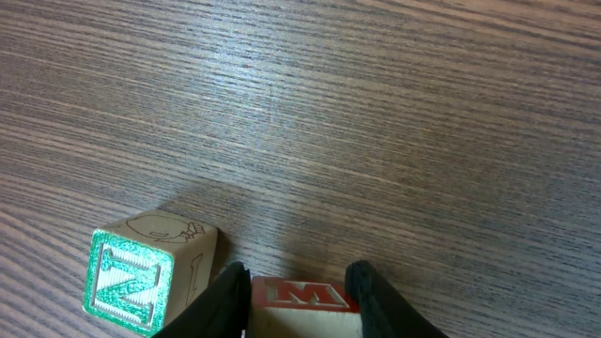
Query: my fingertips and the cube located at [153, 249], less than 0.02 m apart?
Result: No.
